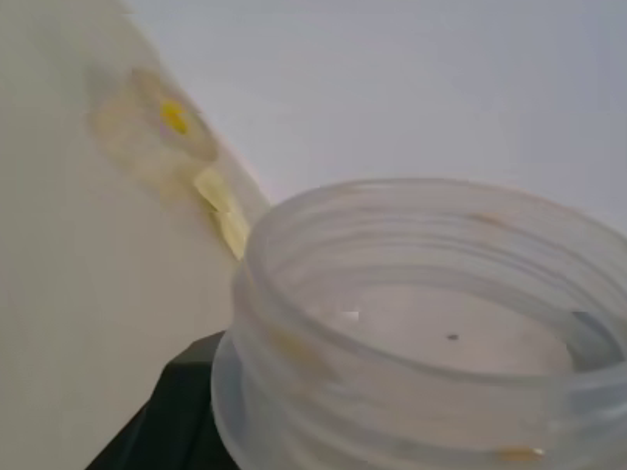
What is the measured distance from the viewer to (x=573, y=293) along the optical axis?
0.279 ft

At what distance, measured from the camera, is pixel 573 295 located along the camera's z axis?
85 millimetres

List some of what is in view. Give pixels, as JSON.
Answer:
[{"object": "clear wide-mouth jar", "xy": [444, 365]}]

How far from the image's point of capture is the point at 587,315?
8.2 centimetres

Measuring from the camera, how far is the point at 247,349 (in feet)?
0.235

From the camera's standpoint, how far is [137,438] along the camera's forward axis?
65mm

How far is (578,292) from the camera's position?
0.085 m

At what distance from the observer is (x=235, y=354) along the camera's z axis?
2.89 inches

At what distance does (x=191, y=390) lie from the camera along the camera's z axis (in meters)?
0.069
